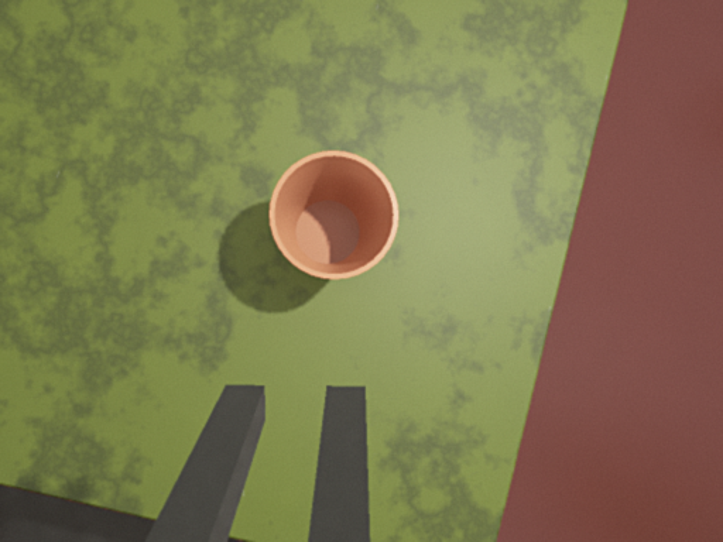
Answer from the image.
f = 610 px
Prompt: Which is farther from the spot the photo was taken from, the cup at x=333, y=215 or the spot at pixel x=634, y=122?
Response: It's the spot at pixel x=634, y=122.

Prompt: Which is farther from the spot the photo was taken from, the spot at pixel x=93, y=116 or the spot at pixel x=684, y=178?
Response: It's the spot at pixel x=684, y=178.

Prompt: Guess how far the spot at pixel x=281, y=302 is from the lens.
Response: Around 49.4 cm.

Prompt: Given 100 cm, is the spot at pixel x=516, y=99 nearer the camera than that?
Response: Yes.

